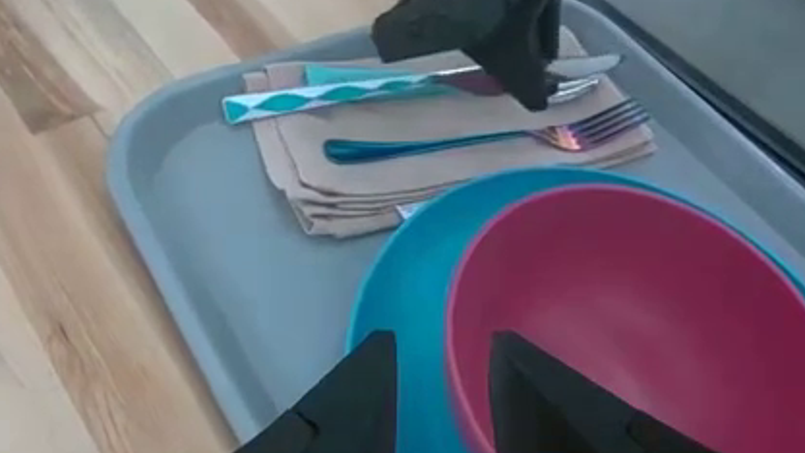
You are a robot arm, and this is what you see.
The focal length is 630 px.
[request] Estimate how far the teal-handled knife sits to the left or right of the gripper tips. [centimeters]
[reply] right: 12.1
[request] Is it a move to the right to line the TCP up with the tan napkin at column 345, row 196?
[reply] No
[request] Is the separation between the cutlery at column 577, row 136 and the tool tip below 60cm?
[reply] Yes
[request] Estimate the vertical offset, in the tool frame, from the end-effector axis to the teal-handled knife. [centimeters]
[reply] up: 1.4
